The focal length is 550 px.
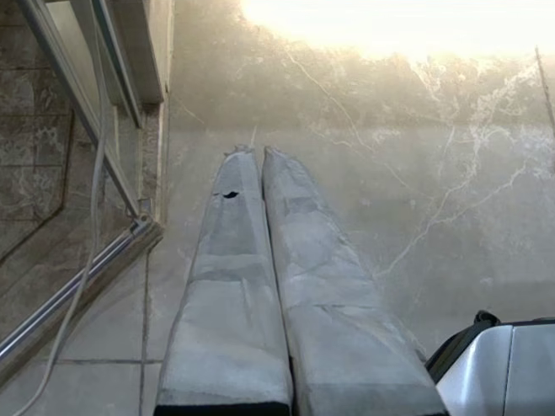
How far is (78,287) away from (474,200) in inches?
19.59

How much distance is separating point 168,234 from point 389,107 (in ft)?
1.126

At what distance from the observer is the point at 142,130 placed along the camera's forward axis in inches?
26.64

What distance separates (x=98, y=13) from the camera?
461 mm

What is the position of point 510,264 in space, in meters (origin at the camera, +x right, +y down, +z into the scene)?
(0.276, 0.067, 0.700)

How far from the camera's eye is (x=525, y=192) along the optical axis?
732mm

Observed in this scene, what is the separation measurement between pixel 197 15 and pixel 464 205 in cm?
44.7

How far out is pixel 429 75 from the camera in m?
0.776

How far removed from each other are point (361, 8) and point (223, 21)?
0.661ft

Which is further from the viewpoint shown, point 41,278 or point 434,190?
point 434,190

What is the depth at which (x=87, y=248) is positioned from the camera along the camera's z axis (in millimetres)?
625

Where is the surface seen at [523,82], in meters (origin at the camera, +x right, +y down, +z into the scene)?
(0.329, -0.173, 0.784)

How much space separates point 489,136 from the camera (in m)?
0.754

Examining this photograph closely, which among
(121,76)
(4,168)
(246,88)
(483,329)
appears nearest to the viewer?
(483,329)

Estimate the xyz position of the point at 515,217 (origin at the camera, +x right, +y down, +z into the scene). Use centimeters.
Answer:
(29.0, 1.1, 72.0)

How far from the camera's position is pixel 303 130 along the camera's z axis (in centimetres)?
73.4

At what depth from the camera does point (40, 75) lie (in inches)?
27.52

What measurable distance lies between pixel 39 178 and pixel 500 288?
58.0 cm

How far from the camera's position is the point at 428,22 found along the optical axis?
803 millimetres

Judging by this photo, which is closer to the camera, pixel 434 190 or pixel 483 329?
pixel 483 329

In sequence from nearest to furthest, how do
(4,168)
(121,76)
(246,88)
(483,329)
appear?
1. (483,329)
2. (121,76)
3. (4,168)
4. (246,88)

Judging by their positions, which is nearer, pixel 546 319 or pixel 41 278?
pixel 546 319

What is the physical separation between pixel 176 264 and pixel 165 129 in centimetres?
18.0
